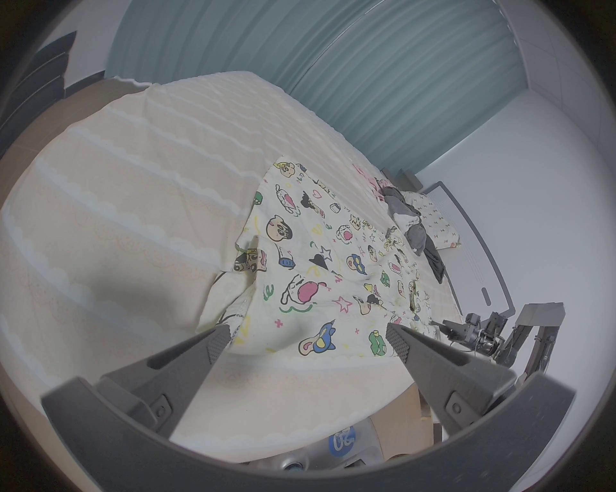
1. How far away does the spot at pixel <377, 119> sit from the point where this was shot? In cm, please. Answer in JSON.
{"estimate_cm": 121.6}
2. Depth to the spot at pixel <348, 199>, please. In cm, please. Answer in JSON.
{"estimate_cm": 45.3}
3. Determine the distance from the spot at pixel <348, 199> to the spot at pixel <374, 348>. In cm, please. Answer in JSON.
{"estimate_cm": 37.2}
